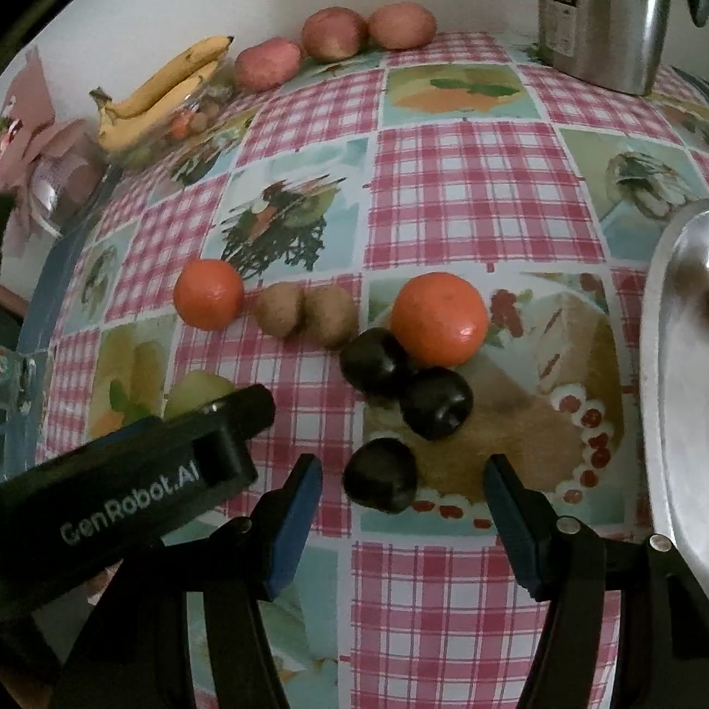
The large orange at <439, 313> is how far from the camera? (in centimeters)

11.3

How wide do my fingers need to spread to hold the large orange at <439, 313>? (in centimeters)

3.5

